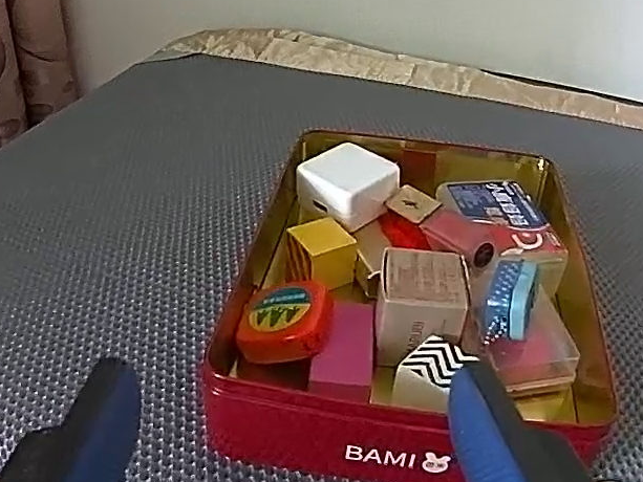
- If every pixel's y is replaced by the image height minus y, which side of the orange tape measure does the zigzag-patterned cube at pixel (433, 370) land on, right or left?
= right
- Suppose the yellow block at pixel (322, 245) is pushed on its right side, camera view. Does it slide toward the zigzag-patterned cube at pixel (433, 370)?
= no
